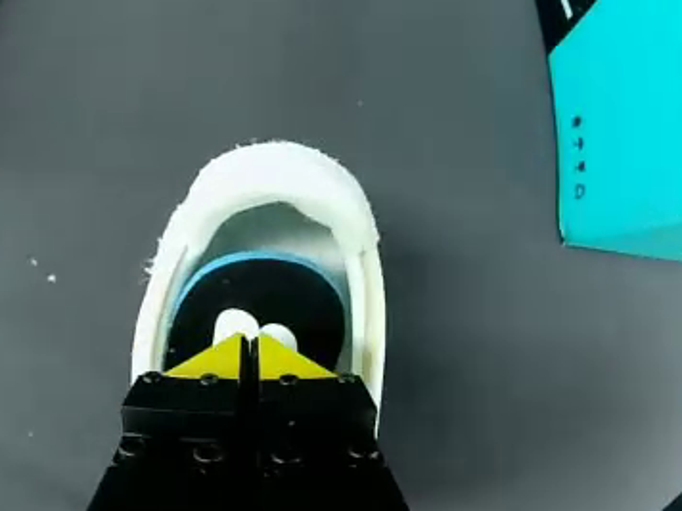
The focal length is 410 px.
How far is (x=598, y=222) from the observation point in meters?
0.196

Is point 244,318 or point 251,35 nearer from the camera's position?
point 244,318

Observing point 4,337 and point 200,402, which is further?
point 4,337

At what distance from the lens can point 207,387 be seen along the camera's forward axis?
0.083m

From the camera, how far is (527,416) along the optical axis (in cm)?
22.8

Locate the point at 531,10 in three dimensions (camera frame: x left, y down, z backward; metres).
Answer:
(-0.154, -0.170, -0.240)

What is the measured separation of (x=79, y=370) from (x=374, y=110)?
216 millimetres

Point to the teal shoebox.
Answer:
[652, 27]

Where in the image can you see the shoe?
(259, 242)

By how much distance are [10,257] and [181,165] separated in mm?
115

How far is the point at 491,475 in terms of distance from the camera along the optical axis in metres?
0.223

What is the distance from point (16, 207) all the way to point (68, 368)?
0.317ft

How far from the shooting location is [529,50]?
0.237 meters

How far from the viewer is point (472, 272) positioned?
0.221 metres

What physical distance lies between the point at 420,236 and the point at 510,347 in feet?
0.296

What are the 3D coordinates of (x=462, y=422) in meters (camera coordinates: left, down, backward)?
(-0.075, 0.099, -0.219)

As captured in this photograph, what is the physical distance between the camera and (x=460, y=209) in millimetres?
221

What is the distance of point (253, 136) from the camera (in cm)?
20.0
